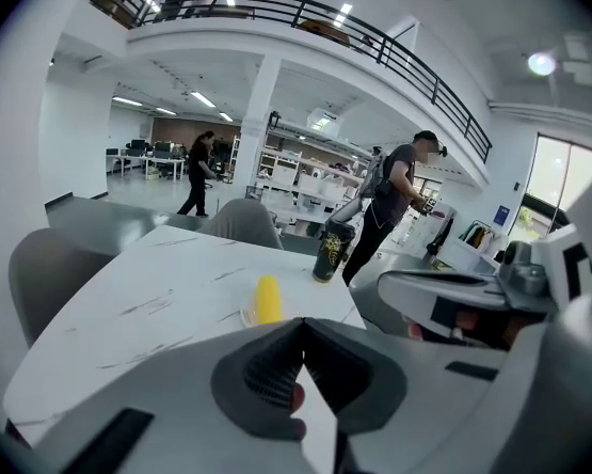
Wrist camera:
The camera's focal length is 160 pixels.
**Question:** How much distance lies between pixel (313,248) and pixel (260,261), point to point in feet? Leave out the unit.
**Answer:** 6.5

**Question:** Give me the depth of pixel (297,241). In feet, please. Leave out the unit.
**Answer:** 8.2

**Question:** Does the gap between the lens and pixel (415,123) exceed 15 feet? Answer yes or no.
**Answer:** no

